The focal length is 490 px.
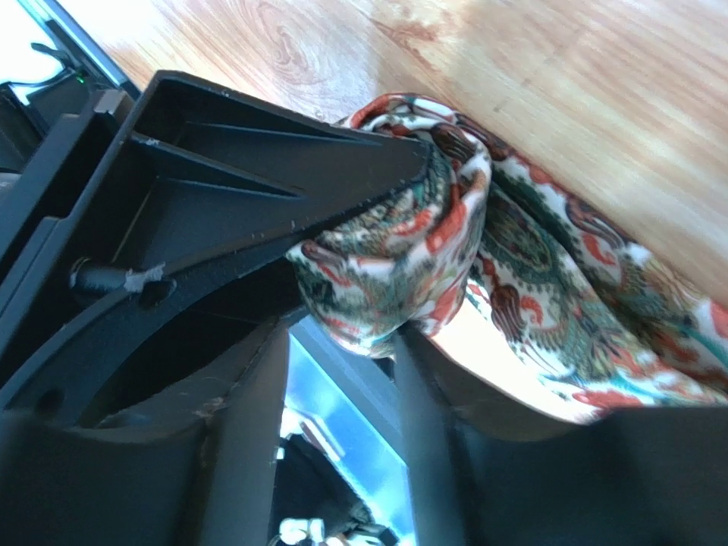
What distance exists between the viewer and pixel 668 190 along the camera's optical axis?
104mm

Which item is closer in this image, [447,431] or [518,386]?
[447,431]

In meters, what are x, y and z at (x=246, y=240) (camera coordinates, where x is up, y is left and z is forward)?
(0.008, 0.029, 0.119)

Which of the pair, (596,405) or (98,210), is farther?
(596,405)

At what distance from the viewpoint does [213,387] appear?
8.9 cm

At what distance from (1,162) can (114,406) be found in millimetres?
382

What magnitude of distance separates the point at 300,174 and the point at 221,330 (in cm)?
6.0

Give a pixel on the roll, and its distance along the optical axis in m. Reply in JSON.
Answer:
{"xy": [396, 268], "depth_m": 0.120}

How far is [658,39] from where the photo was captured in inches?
3.49

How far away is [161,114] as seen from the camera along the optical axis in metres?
0.13

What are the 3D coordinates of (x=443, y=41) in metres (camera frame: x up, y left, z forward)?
(0.059, -0.020, 0.125)

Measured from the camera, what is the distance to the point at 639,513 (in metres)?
0.03

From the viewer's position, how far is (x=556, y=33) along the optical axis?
0.333 feet

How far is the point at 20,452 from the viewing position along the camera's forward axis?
0.03 m

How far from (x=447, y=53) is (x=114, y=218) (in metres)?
0.10

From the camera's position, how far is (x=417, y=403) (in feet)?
0.31

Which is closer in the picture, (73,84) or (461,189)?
(461,189)

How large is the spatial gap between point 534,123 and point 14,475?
120 mm
